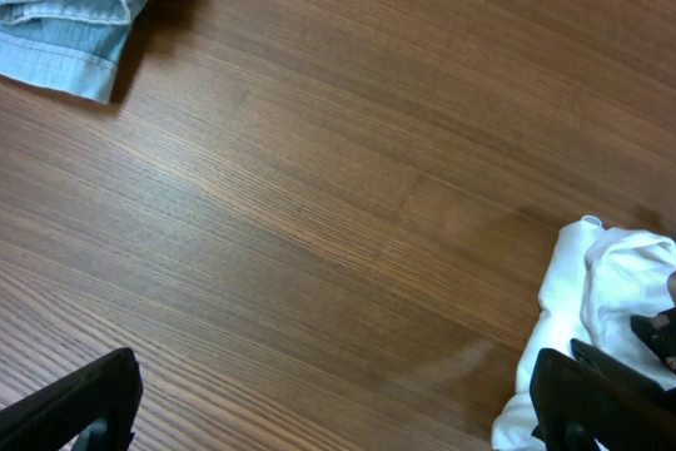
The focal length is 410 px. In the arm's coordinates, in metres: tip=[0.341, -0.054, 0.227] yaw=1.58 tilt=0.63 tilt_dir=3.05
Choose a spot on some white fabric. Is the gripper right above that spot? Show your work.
White fabric: at (612, 264)
Going straight down, the gripper lands at: (316, 318)
Error right in the picture: about 0.212 m
Error up in the picture: about 0.041 m
Picture right, in the arm's axes = (cos(yaw), sin(yaw)) = (cos(1.58), sin(1.58)) = (-0.009, 1.000)
Picture up, in the arm's axes = (-sin(yaw), cos(yaw)) = (-1.000, -0.009)
Move = error right * picture right + error up * picture up = 0.212 * (-0.009, 1.000) + 0.041 * (-1.000, -0.009) = (-0.043, 0.212) m
New position = tip + move = (0.341, -0.054) + (-0.043, 0.212) = (0.298, 0.158) m
Length of the move = sqrt((-0.043)^2 + 0.212^2) = 0.216 m
Lined up (within 0.02 m)? 0.216 >= 0.02, so no
